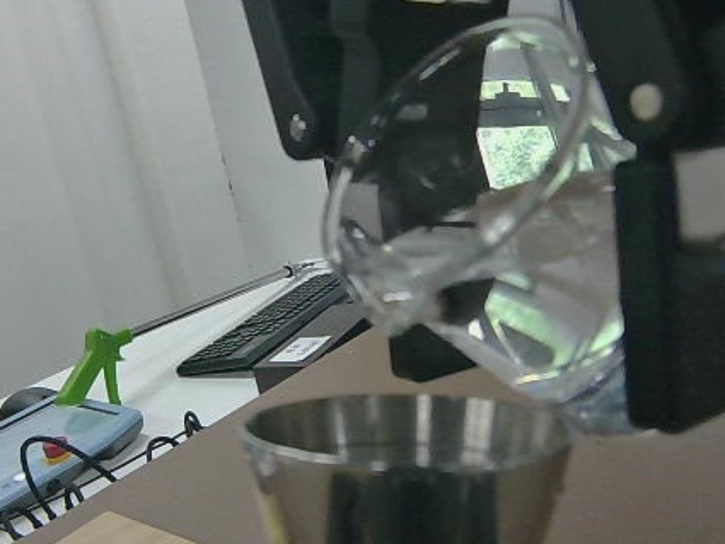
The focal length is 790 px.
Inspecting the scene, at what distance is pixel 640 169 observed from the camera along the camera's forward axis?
0.114 m

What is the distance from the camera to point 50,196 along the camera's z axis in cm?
271.3

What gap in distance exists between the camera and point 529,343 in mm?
135

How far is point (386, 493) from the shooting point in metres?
0.110

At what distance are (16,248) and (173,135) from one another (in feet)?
2.245

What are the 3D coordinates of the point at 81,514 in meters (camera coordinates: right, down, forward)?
(-0.220, 0.189, 0.610)

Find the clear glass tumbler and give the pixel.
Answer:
(493, 248)

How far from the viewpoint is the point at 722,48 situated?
0.107 meters

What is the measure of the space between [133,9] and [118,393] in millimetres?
1615

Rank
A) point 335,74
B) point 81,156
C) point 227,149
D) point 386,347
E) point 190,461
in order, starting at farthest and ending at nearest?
point 81,156 > point 227,149 > point 386,347 > point 190,461 > point 335,74

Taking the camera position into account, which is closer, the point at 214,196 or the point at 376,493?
the point at 376,493

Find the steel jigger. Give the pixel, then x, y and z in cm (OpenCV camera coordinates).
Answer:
(405, 522), at (0.6, 3.5, 11.2)

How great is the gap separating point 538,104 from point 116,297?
9.213ft

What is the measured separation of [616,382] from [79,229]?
9.400 ft

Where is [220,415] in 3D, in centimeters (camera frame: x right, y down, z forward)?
(-18.2, 18.4, 101.2)

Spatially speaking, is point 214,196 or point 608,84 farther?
point 214,196

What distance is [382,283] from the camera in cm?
14.6

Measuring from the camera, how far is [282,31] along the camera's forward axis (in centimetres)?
17.1

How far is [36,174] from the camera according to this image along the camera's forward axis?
267.5 cm
